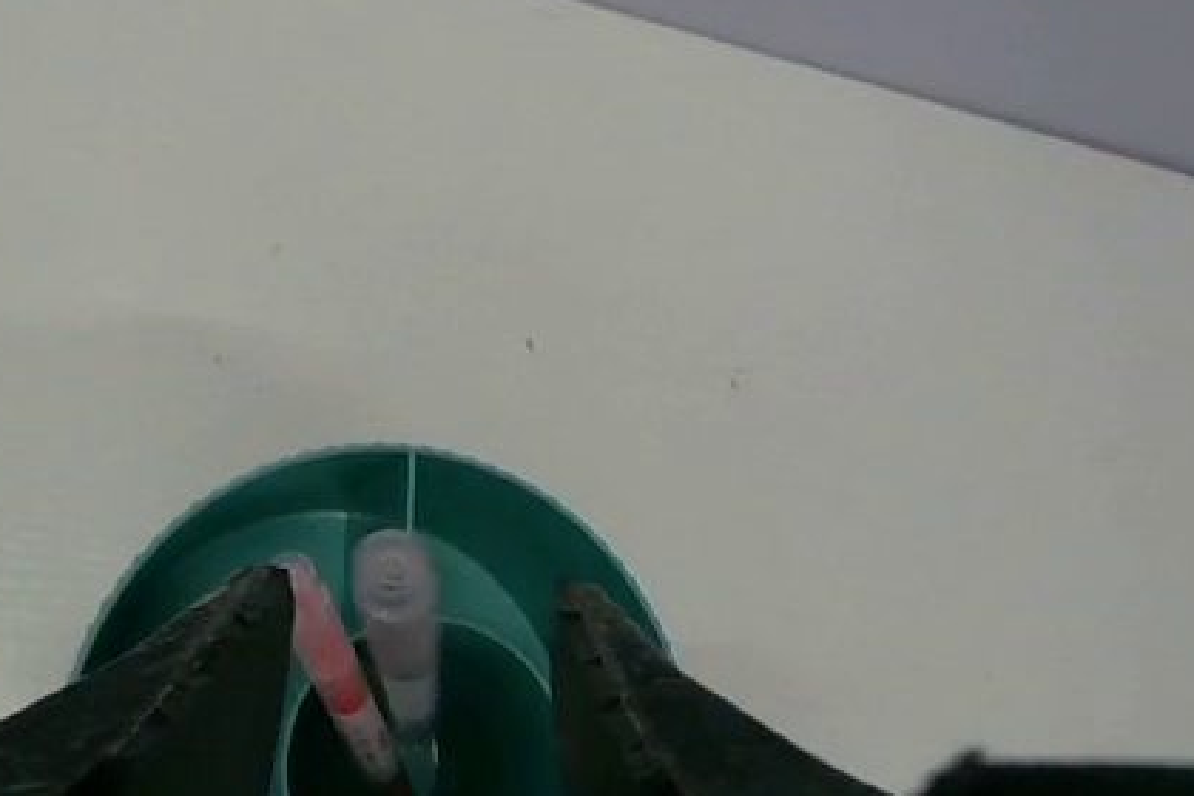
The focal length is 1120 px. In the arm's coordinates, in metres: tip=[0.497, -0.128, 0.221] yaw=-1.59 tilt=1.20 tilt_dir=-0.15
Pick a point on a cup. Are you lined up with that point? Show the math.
Cup: pixel (405, 464)
Spot straight below the gripper: (322, 655)
Gap right in the image ~ 0.029 m
Gap up in the image ~ 0.054 m
Image right, in the arm's axes = (cos(yaw), sin(yaw)) = (cos(-1.59), sin(-1.59)) = (-0.019, -1.000)
Image up, in the arm's axes = (-sin(yaw), cos(yaw)) = (1.000, -0.019)
Move = gap right * image right + gap up * image up = 0.029 * (-0.019, -1.000) + 0.054 * (1.000, -0.019) = (0.053, -0.030) m
Target = tip + move = (0.497, -0.128) + (0.053, -0.030) = (0.550, -0.158) m
Length of the move = sqrt(0.053**2 + (-0.030)**2) = 0.061 m
Lined up (within 0.02 m)? 0.061 >= 0.02, so no
